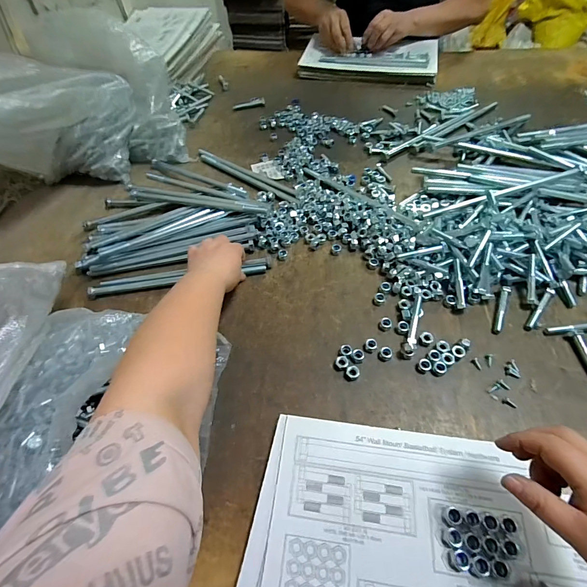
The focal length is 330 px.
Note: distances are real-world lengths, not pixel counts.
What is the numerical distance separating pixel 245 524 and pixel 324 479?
90 millimetres

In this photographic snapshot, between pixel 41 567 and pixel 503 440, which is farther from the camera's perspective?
pixel 503 440

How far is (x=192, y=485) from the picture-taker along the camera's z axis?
210mm

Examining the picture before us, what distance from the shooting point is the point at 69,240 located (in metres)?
0.60

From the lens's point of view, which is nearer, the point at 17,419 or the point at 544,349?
the point at 17,419

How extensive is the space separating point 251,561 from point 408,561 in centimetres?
14.5

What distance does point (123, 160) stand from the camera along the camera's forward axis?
0.66m

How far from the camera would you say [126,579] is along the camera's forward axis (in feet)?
0.48

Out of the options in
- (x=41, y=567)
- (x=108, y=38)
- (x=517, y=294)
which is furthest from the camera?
(x=108, y=38)

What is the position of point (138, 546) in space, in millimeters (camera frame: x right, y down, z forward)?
(-75, 123, 162)

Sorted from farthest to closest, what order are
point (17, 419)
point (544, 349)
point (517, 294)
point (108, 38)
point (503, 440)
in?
point (108, 38) > point (517, 294) > point (544, 349) > point (17, 419) > point (503, 440)

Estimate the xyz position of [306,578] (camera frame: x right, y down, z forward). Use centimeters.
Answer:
(1.2, 25.7, 30.1)

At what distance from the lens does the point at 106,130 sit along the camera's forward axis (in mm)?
619

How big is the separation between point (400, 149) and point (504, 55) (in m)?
0.58

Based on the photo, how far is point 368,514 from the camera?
32.8cm

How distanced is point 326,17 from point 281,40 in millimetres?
1305

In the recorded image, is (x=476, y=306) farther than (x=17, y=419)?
Yes

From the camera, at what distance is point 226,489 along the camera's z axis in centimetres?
35.3

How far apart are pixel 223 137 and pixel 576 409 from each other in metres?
0.78

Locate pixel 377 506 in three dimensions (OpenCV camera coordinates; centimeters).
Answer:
(8.3, 21.1, 33.2)

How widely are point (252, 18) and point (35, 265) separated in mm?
2043

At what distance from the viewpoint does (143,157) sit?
0.70 m

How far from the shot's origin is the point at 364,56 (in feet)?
2.89
